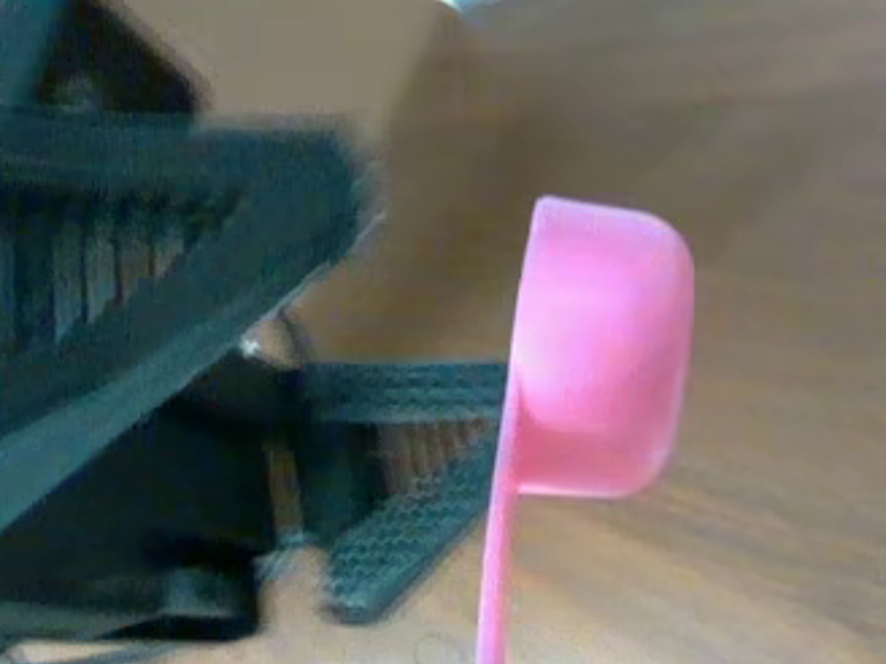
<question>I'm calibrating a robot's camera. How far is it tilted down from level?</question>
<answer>31°</answer>
